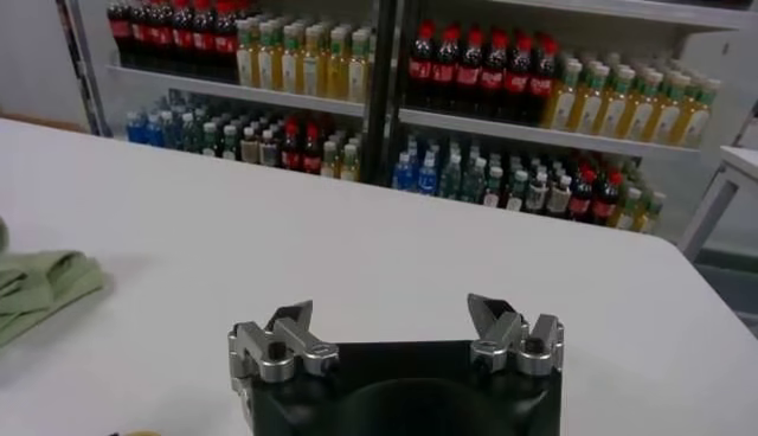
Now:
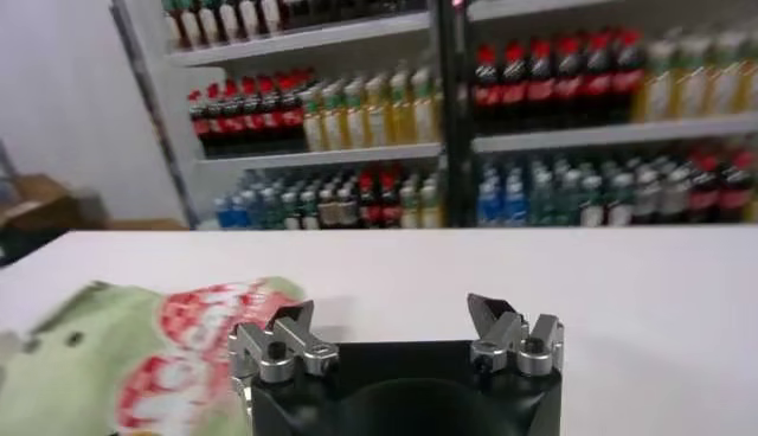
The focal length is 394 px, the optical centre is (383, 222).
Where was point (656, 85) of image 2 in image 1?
[564, 96]
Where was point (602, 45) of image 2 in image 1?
[527, 48]
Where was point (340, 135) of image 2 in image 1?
[272, 75]
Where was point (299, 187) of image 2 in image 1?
[223, 119]
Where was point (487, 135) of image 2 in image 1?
[413, 108]
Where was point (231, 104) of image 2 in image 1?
[158, 13]
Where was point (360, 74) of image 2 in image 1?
[304, 16]
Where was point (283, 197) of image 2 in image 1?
[205, 126]
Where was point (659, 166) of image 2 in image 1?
[553, 169]
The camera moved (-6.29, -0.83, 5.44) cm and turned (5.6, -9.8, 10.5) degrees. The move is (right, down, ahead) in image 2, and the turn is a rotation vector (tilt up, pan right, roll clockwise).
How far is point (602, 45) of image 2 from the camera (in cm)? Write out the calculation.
Same point in image 1: (527, 48)
Lens distortion: small
Without the rotation = (527, 48) rotated by (-5.6, 9.8, -10.5) degrees = (568, 52)
Shift in x = 568 − 602 = -34 px
Pixels from centre = 568 − 383 = 185 px
Depth = (focal length × move right − pixels from centre × move ahead) ÷ shift = (394 × (-6.29) − 185 × 5.44) ÷ (-34) = (-2478.26 − 1006.4) ÷ (-34) = -3484.66 ÷ (-34) = 102.5 cm
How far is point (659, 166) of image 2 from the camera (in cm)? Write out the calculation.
Same point in image 1: (553, 169)
Lens distortion: small
Without the rotation = (553, 169) rotated by (-5.6, 9.8, -10.5) degrees = (626, 166)
Shift in x = 626 − 659 = -33 px
Pixels from centre = 626 − 383 = 243 px
Depth = (focal length × move right − pixels from centre × move ahead) ÷ shift = (394 × (-6.29) − 243 × 5.44) ÷ (-33) = (-2478.26 − 1321.92) ÷ (-33) = -3800.18 ÷ (-33) = 115.2 cm
